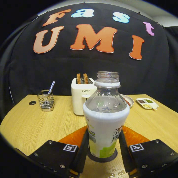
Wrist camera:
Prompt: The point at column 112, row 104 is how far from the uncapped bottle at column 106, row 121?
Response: 22 mm.

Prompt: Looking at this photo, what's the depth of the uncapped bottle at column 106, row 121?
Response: 75 mm.

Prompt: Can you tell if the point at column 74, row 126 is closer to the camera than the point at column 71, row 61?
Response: Yes.

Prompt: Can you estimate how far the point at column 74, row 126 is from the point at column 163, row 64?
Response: 1147 mm.

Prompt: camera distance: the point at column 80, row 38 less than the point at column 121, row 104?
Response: No.

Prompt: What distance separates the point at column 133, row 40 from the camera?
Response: 555 mm.

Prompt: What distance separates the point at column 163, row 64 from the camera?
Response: 634 mm.

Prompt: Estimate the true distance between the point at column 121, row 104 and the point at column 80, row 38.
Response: 659 mm.

